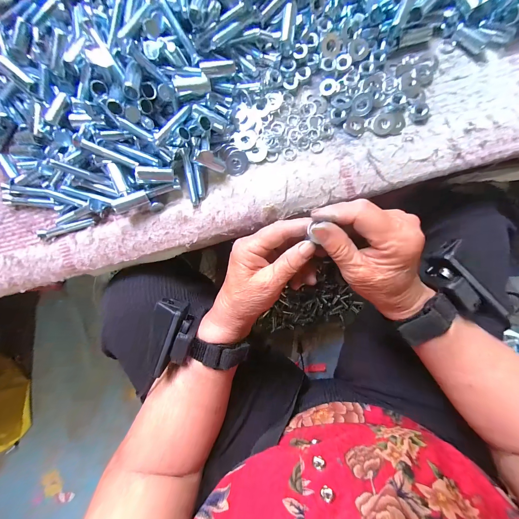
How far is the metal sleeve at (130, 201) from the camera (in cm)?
23.8
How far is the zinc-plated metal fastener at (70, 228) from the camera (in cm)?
24.0
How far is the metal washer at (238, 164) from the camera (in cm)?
24.6
